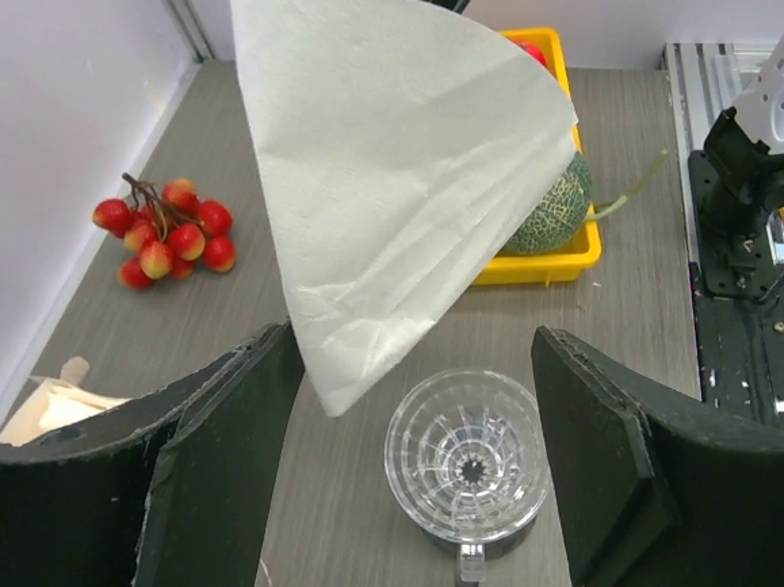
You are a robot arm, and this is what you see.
Query: I want to add a text label beside the melon @ (553, 223) on its side away from the gripper. Should it go to the right or left of the melon @ (553, 223)?
Result: right
Query: Does hugging the left side of the frame give less or more clearance from the yellow tray @ (565, 264) than hugging the right side?
Result: more
